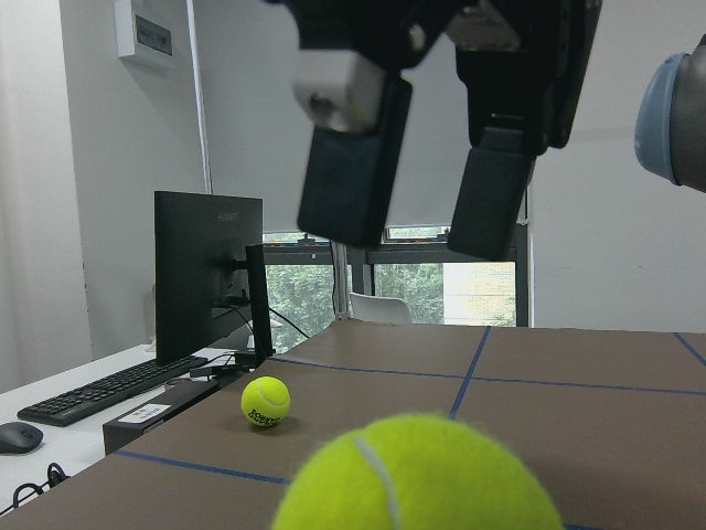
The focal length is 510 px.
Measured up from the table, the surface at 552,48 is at 36.2 centimeters.
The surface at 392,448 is 25.0 centimeters above the table.
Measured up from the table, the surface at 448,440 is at 24.9 centimeters.
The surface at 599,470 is 0.0 centimeters above the table.
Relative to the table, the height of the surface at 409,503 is 24.3 centimeters.
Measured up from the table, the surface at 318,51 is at 34.6 centimeters.
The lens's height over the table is 30.7 centimeters.
